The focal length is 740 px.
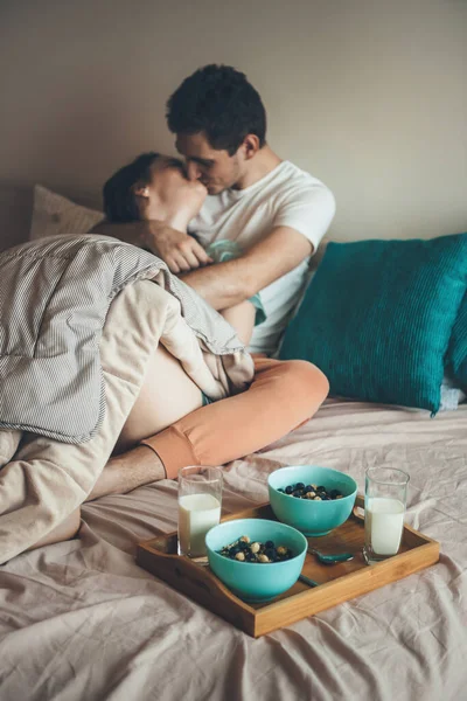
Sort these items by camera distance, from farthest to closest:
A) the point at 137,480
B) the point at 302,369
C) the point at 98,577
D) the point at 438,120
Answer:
the point at 438,120
the point at 302,369
the point at 137,480
the point at 98,577

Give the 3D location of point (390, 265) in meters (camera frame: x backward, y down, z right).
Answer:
(-2.00, -0.23, 0.43)

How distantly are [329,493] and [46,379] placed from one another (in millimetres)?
515

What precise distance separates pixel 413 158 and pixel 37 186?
1.43 meters

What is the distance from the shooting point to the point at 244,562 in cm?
95

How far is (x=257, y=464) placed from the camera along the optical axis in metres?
1.55

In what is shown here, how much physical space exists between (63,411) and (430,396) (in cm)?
96

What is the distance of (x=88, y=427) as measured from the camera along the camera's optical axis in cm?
126

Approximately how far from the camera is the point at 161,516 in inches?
50.7

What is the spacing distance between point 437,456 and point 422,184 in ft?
3.52

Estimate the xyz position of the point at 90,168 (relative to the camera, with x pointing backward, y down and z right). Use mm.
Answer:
(-3035, -747, -589)

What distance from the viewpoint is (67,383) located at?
4.19 ft

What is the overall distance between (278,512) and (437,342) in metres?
0.86

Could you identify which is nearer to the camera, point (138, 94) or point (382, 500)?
point (382, 500)

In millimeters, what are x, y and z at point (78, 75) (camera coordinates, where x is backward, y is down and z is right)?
(-2979, -1111, -625)

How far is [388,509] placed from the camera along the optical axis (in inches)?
43.4

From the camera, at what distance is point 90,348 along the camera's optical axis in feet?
4.36

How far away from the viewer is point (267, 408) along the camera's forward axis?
64.4 inches

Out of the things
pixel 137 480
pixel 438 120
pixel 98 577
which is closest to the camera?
pixel 98 577

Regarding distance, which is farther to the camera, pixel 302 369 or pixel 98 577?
pixel 302 369

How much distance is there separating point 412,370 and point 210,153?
940 millimetres

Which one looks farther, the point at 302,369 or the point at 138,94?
the point at 138,94

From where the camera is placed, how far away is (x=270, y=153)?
237cm
